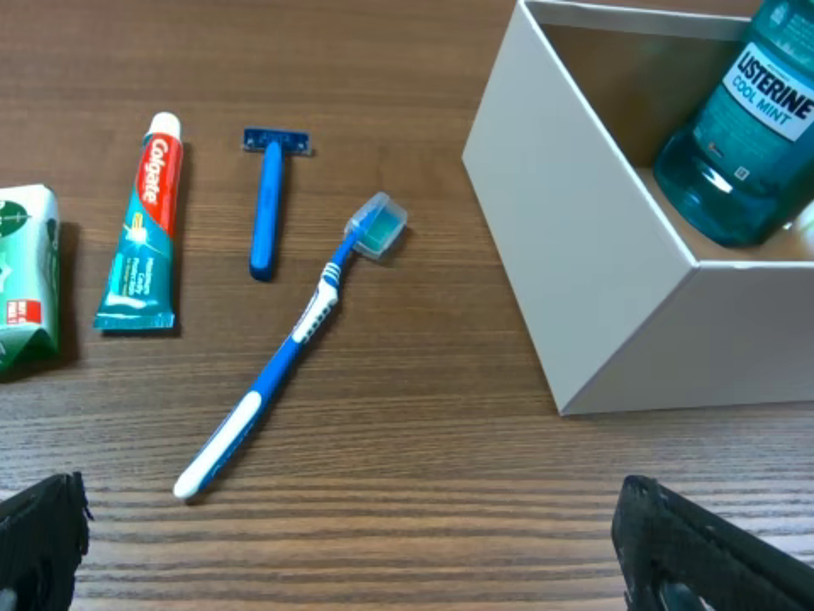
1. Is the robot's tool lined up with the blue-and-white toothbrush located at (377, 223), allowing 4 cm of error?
yes
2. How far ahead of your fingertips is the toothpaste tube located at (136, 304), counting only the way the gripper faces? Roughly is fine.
approx. 15 cm
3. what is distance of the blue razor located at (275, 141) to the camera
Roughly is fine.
approx. 32 cm
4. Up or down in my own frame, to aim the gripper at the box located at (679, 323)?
down
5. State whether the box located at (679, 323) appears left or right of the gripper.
right
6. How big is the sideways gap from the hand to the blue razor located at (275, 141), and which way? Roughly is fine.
left 5 cm
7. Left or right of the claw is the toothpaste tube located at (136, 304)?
left
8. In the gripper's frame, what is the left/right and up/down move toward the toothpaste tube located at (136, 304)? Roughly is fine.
left 10 cm, down 4 cm
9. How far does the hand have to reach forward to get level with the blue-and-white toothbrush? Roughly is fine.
approx. 22 cm
